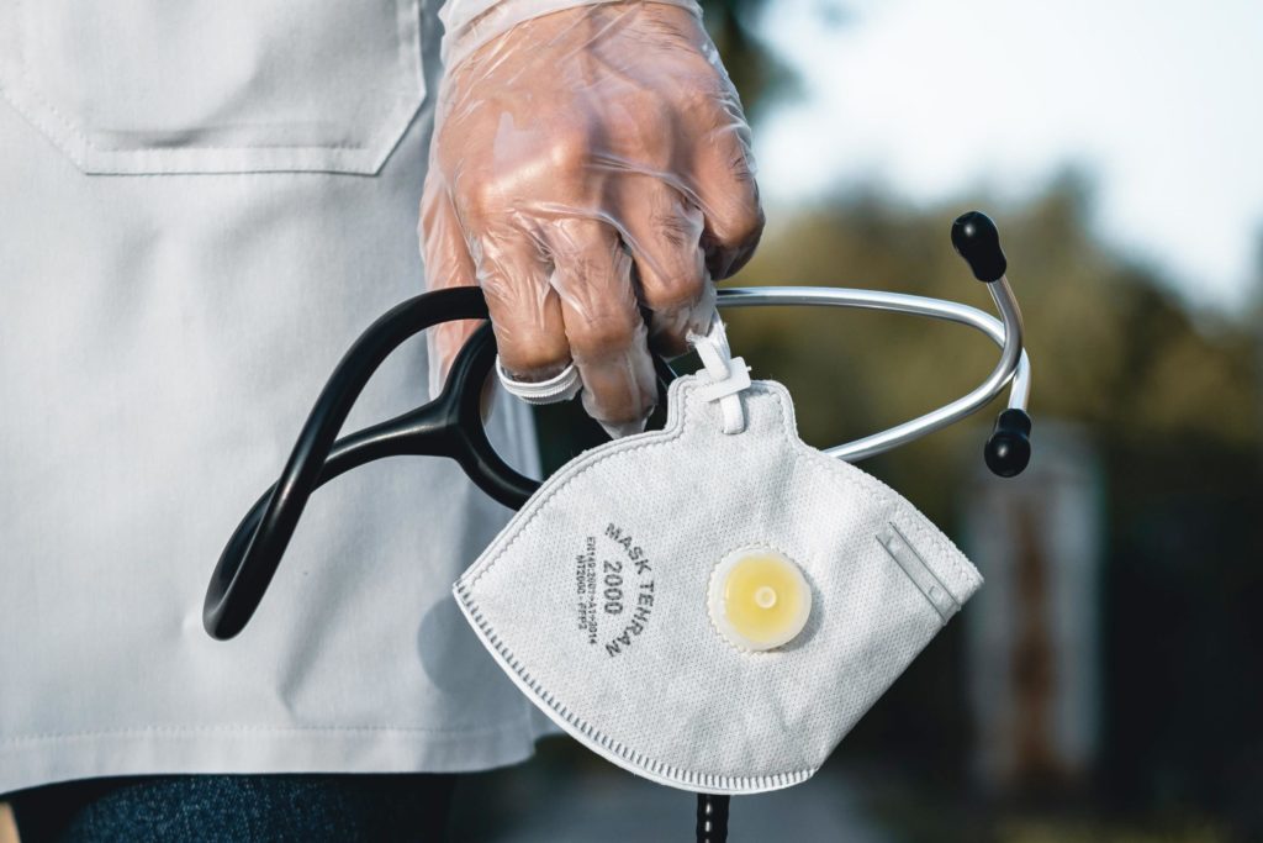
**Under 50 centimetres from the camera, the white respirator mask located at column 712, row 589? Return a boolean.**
False

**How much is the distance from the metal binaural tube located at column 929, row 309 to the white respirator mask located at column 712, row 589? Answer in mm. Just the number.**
128

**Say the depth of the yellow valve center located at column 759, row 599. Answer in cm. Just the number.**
63.1

